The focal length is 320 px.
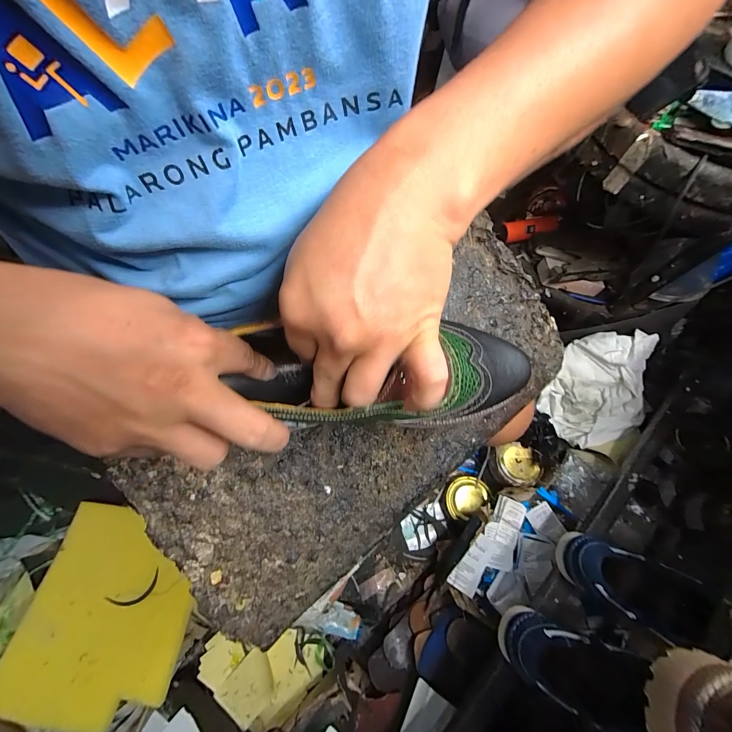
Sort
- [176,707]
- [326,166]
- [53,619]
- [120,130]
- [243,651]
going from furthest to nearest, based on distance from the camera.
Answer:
[243,651] > [176,707] > [53,619] > [326,166] > [120,130]

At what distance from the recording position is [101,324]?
0.143 metres

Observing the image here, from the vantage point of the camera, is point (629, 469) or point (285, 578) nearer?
point (285, 578)

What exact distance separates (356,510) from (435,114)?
1.001ft

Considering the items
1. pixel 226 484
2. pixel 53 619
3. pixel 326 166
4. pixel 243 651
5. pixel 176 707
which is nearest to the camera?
pixel 326 166

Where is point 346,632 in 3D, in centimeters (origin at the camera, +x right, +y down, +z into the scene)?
(-3.9, 52.1, 61.7)

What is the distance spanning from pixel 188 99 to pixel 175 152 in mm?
31

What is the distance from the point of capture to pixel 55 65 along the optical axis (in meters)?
0.130

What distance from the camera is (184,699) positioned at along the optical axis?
546mm

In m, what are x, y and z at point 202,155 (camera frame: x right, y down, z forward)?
(-0.094, -0.121, 0.182)

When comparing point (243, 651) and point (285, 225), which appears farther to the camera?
point (243, 651)

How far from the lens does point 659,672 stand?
22.9 centimetres

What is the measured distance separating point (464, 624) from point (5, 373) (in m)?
0.668

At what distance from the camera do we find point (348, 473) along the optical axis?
1.005ft

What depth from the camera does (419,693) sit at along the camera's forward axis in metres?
0.476

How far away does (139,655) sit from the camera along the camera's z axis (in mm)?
481

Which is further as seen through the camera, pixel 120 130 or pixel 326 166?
pixel 326 166

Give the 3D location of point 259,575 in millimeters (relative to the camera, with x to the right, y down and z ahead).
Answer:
(-94, 184, 277)

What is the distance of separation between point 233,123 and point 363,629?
79.5cm

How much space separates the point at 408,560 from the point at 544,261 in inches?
26.97

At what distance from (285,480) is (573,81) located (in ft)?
1.092

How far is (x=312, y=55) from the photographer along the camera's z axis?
16.1 cm

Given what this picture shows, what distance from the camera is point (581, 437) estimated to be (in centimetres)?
62.3
